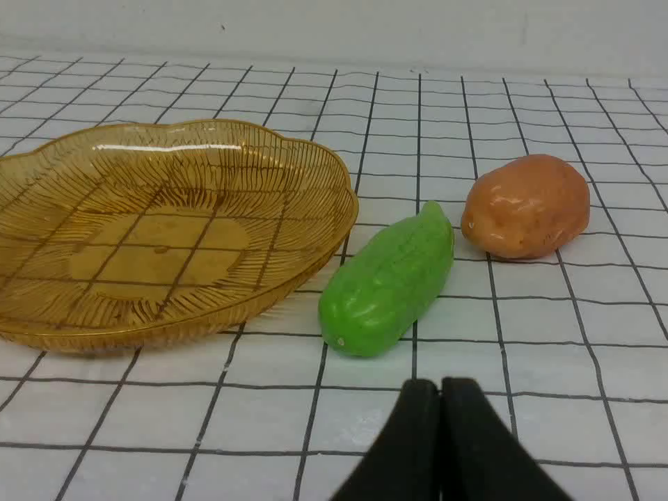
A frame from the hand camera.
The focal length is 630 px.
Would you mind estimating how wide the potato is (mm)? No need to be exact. 86 mm
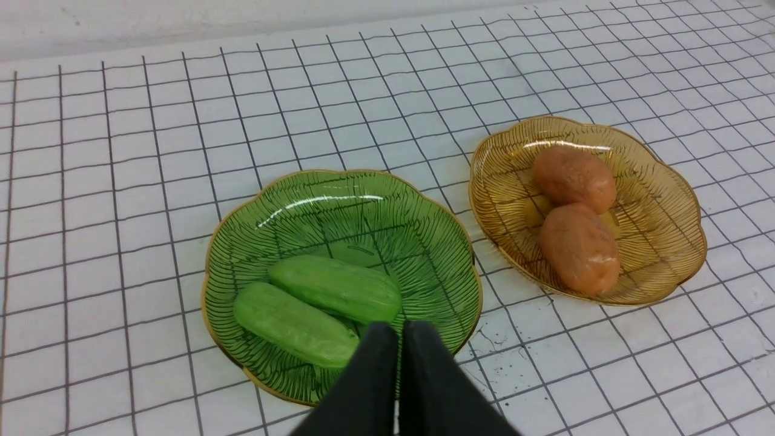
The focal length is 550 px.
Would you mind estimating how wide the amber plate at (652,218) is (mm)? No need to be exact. 245 mm
